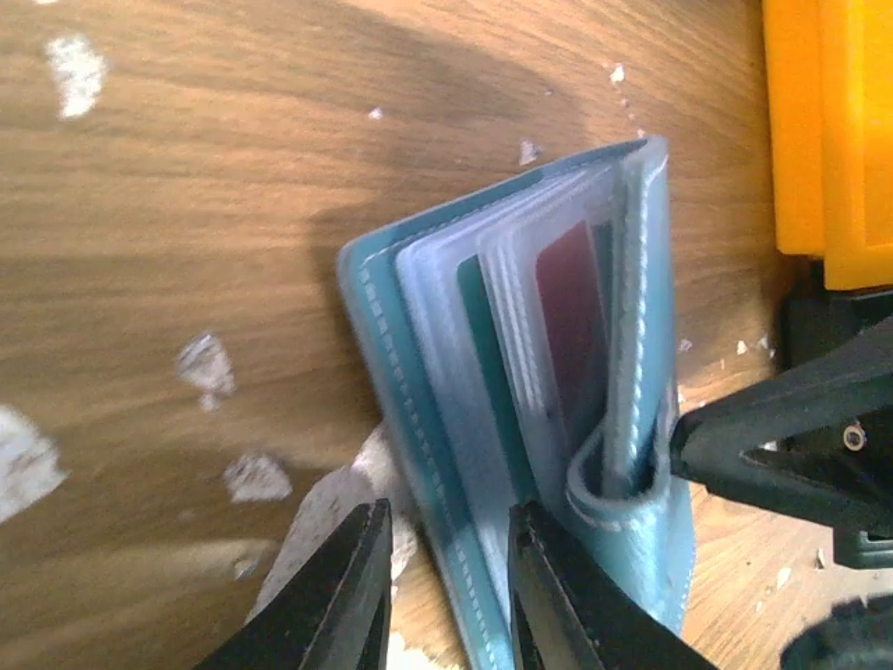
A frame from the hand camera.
the orange bin at <829, 48> along-axis distance ahead of gripper (cm)	12.8
the orange bin at <829, 48> vertical displacement from gripper boresight, wrist camera (cm; positive means down)	-8.2
the orange bin at <829, 48> left/right of gripper	right
the card holder at <618, 496> offset above or below gripper aim (wrist camera) (cm; positive means down)	-1.6
the card holder at <618, 496> left-right offset relative to the gripper (cm; positive means right)	2.5
